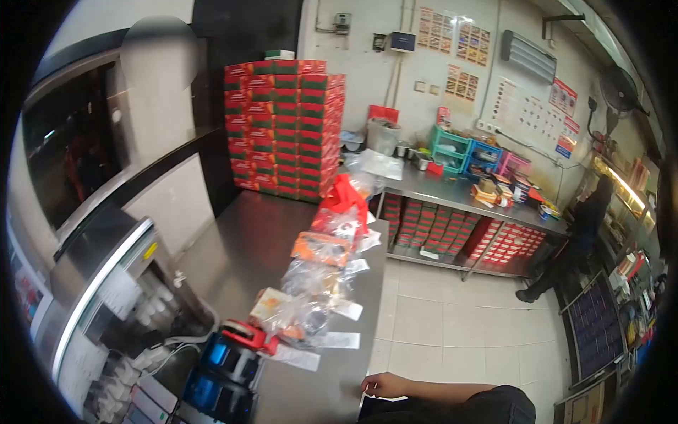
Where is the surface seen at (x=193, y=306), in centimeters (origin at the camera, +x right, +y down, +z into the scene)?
(-39.1, 25.2, 44.7)

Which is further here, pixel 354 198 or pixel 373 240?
pixel 373 240

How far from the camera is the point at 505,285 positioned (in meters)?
1.601

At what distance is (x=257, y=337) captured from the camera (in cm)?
49.8

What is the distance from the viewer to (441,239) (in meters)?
1.637

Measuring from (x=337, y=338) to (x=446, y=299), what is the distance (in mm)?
1364

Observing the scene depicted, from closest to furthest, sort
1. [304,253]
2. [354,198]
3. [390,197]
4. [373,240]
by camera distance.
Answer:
[304,253], [354,198], [373,240], [390,197]

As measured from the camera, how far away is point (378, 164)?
1412 millimetres

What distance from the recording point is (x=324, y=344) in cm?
56.3

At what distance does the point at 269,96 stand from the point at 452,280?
190.5 centimetres

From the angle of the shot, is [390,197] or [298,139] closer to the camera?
[298,139]

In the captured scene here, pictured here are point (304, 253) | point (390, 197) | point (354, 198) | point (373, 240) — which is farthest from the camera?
point (390, 197)

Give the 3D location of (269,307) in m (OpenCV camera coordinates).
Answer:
(-0.195, 0.269, 0.550)

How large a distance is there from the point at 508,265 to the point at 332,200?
75.65 inches

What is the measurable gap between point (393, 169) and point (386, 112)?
1.788ft

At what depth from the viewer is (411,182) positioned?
1509mm

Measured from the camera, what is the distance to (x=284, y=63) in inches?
27.98

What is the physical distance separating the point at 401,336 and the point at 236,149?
1.593m

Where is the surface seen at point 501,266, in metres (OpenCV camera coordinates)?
(1.548, 0.531, 1.610)

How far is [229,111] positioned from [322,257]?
31.68 inches

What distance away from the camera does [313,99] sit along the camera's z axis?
0.785m

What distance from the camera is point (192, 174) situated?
28.33 inches
